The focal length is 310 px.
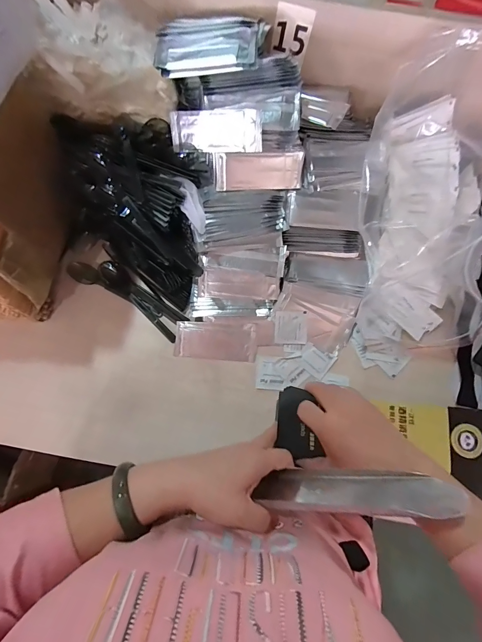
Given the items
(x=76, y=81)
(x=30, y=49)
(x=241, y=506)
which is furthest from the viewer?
(x=76, y=81)

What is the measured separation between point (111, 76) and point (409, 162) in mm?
440

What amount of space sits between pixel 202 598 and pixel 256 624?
38 millimetres

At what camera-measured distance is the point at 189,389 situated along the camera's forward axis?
1.518 feet

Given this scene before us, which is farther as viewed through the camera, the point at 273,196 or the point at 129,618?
the point at 273,196

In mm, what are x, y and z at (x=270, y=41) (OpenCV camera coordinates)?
(41, -388, 432)

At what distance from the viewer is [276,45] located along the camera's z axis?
43.5 cm

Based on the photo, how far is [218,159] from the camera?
42.3 centimetres

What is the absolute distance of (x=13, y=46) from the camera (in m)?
0.35

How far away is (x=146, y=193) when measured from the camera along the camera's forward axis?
0.42 metres

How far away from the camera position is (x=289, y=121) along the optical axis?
1.309 feet

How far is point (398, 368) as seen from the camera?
1.540 ft

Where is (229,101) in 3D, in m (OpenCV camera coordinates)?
(-0.014, -0.283, 0.401)

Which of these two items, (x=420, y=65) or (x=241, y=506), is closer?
(x=241, y=506)

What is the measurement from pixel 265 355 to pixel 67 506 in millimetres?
296

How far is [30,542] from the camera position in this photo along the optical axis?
258mm

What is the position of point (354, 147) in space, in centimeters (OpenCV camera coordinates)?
(16.2, -24.8, 44.6)

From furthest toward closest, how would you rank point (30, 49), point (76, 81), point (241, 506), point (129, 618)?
1. point (76, 81)
2. point (30, 49)
3. point (241, 506)
4. point (129, 618)

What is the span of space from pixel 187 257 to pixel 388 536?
0.98m

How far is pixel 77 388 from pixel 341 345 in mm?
396

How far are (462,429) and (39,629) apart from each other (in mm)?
455

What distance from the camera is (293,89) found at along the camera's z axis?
0.39 metres
